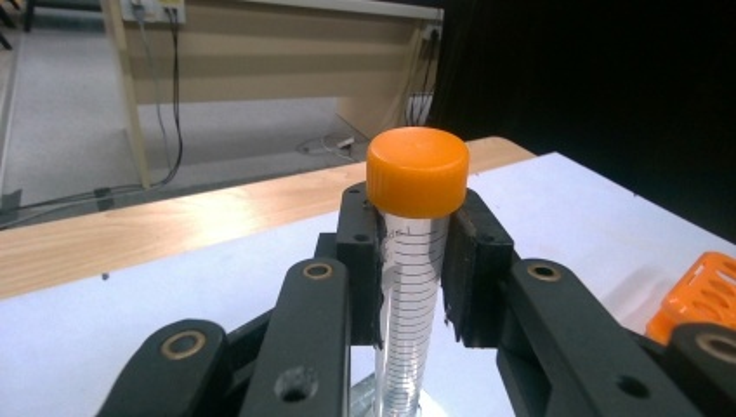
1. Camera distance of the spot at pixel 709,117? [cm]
88.3 centimeters
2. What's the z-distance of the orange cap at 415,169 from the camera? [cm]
8.2 centimeters
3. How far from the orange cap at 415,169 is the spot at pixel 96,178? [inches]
68.1 inches
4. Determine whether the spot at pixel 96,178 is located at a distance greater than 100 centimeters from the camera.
yes
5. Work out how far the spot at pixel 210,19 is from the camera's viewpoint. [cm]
123.7 centimeters
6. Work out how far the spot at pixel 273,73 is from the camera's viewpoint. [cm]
146.6 centimeters
